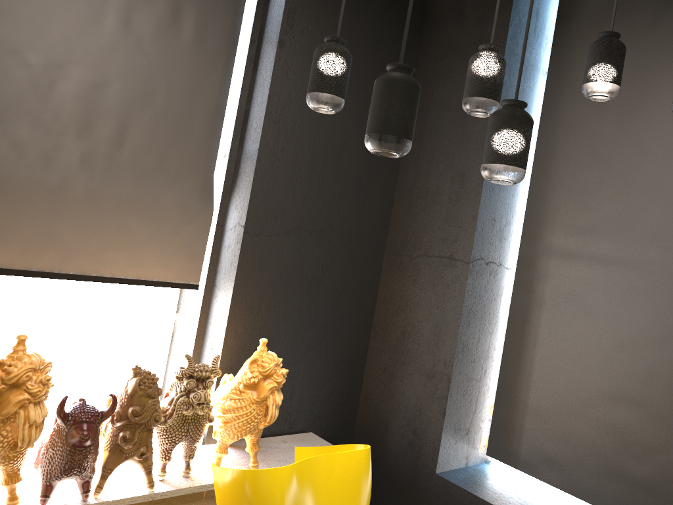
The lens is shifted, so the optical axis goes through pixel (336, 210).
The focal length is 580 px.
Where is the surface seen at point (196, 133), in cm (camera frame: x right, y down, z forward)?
(-76, -42, 315)

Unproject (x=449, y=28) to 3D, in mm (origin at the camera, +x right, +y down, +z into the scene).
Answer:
(727, -1171, 3749)

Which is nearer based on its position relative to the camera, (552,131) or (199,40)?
(199,40)

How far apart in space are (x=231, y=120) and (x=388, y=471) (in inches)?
90.9

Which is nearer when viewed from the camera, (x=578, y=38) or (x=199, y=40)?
(x=199, y=40)

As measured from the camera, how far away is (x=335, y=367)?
3.65 metres

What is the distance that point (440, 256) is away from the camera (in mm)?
3509

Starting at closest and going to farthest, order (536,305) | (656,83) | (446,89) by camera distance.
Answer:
(656,83), (536,305), (446,89)

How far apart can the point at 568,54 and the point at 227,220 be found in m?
2.29

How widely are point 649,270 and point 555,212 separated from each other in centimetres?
63

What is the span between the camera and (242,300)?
3168 millimetres

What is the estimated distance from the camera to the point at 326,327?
358 cm

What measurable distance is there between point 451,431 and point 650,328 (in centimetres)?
122

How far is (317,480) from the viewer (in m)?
2.24

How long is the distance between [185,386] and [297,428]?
1.18m

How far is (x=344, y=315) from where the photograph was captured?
3666mm

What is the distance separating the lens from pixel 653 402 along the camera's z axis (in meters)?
2.91

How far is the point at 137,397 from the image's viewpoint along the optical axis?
7.72ft

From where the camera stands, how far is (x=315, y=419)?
3580 millimetres

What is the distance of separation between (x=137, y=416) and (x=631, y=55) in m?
3.14

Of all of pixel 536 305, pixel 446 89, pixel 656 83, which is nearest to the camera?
pixel 656 83

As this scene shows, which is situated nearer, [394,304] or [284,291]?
[284,291]

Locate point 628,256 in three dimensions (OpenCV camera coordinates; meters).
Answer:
(1.56, 0.25, 3.11)
